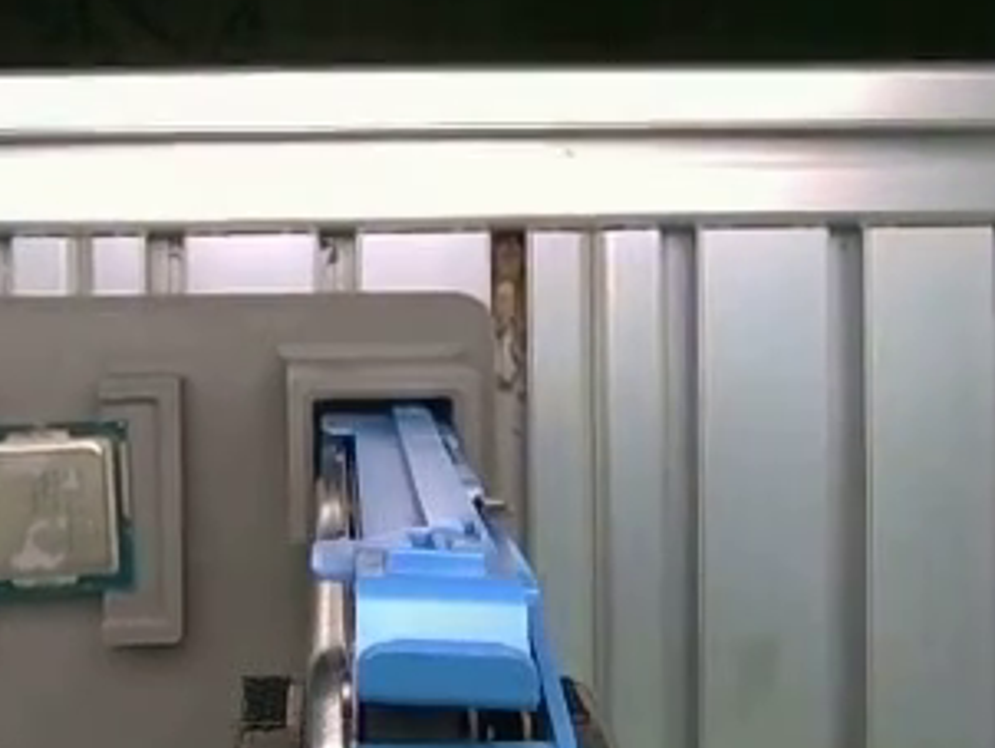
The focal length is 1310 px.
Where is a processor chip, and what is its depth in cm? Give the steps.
Position in the image: (41, 509)
Opposite edges: (41, 426), (49, 591)
Size in pixels = √((49 - 41)² + (591 - 426)²) = 165 px
Real size ≈ 3.6 cm
Depth = focal length · real size / size in pixels = 1310 · 3.6 / 165 = 28.6 cm
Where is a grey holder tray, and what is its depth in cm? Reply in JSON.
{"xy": [219, 360], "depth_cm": 29.7}
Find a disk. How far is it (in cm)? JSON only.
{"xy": [439, 719], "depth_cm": 12.7}
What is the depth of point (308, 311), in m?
0.30
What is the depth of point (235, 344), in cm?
29.8
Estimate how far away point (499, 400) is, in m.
0.31
